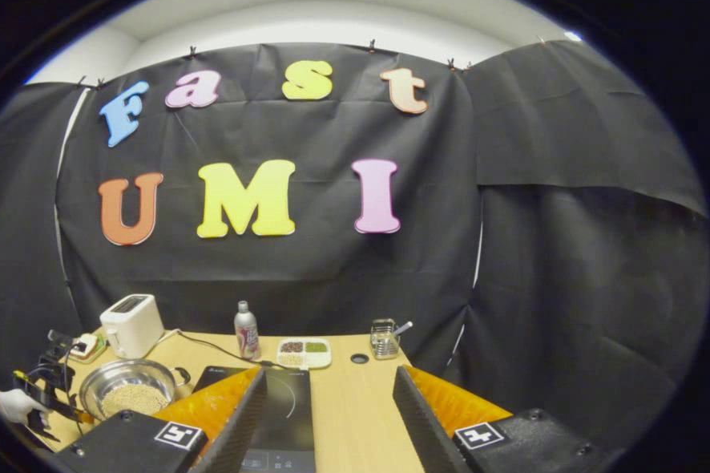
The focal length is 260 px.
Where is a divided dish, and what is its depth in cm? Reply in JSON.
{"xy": [304, 351], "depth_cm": 74.1}
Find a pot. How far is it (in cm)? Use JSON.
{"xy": [130, 386], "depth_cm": 44.5}
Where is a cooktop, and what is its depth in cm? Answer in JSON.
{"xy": [286, 426], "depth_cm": 40.2}
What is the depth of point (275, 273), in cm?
87.0
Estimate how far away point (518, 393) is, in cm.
59.0
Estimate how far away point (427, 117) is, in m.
0.748
